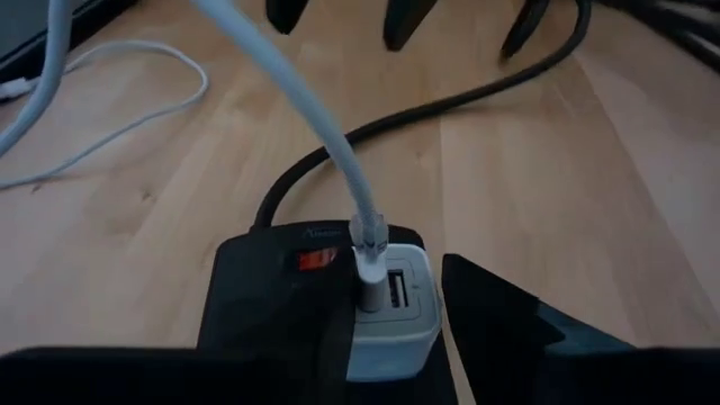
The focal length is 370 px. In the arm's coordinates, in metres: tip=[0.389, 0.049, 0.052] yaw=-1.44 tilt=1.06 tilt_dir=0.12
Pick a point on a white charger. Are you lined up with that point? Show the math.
White charger: at (392, 309)
Going straight down, the gripper lands at: (396, 269)
Offset right in the image ~ -0.003 m
Offset up in the image ~ -0.014 m
Image right, in the arm's axes = (cos(yaw), sin(yaw)) = (cos(-1.44), sin(-1.44)) = (0.130, -0.991)
Image up, in the arm's axes = (-sin(yaw), cos(yaw)) = (0.991, 0.130)
Move = offset right * image right + offset up * image up = -0.003 * (0.130, -0.991) + (-0.014) * (0.991, 0.130) = (-0.014, 0.001) m
Target = tip + move = (0.389, 0.049) + (-0.014, 0.001) = (0.375, 0.050) m
Length of the move = sqrt((-0.014)**2 + 0.001**2) = 0.014 m
Lined up (within 0.02 m)? 0.014 < 0.02, so yes
